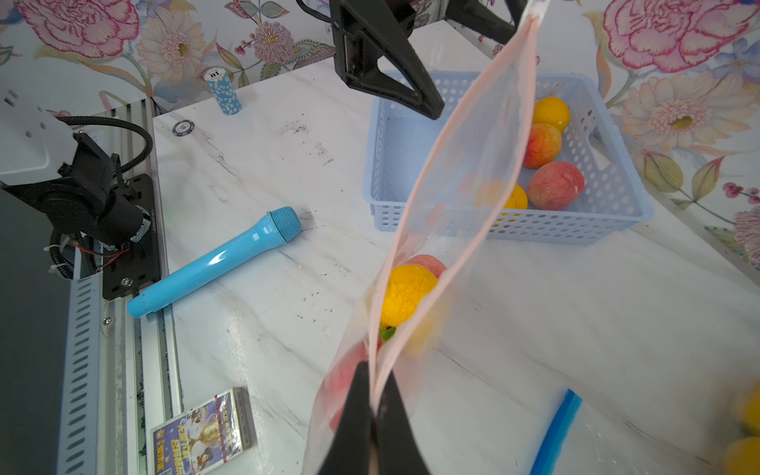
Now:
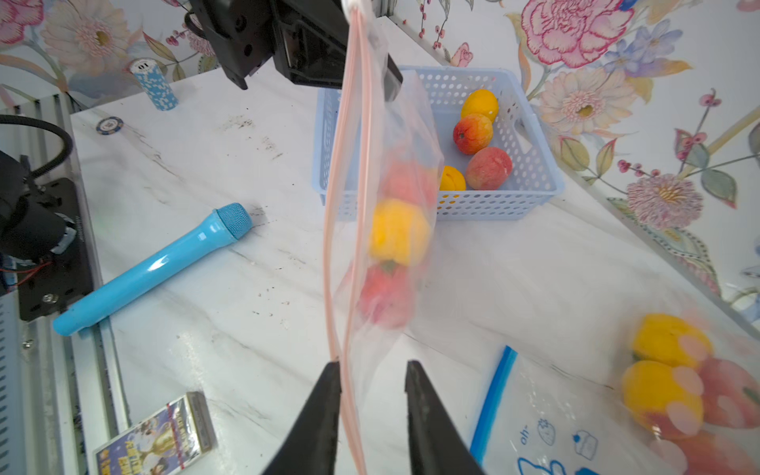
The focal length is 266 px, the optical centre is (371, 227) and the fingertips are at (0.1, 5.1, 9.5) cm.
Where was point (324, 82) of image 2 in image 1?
[375, 90]
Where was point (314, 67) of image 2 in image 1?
[368, 75]
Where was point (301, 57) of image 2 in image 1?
[358, 64]
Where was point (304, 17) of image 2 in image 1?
[364, 28]
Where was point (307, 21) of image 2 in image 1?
[367, 31]
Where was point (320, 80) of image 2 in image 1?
[372, 88]
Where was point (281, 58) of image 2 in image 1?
[341, 62]
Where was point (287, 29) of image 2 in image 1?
[348, 37]
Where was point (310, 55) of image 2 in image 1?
[367, 63]
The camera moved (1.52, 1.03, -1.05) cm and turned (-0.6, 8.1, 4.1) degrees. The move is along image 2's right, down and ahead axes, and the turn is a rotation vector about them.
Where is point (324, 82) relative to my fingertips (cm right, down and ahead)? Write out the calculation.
Same point in image 1: (375, 90)
Lens distortion: small
With the camera's turn undone = (375, 90) rotated by (0.6, -8.1, -4.1) degrees = (327, 86)
Parallax in y = 86 − 82 = 4 px, too small to triangulate
Depth by eye ≈ 18.3 cm
Right of the camera ≈ -3.2 cm
Down from the camera ≈ -9.3 cm
Offset = (right, down, depth) − fingertips = (-3.2, -9.3, 18.3) − (0.1, 5.1, 9.5) = (-3.3, -14.4, 8.8) cm
Would the fingertips close on that exact spot? no
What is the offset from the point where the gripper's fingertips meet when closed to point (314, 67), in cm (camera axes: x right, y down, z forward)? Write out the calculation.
Same point in image 1: (368, 75)
Lens distortion: small, but non-square pixels can throw off triangulation
Depth by eye ≈ 17.6 cm
Right of the camera ≈ -3.8 cm
Down from the camera ≈ -9.9 cm
Offset = (right, down, depth) − fingertips = (-3.8, -9.9, 17.6) − (0.1, 5.1, 9.5) = (-3.9, -15.0, 8.1) cm
Would the fingertips close on that exact spot? no
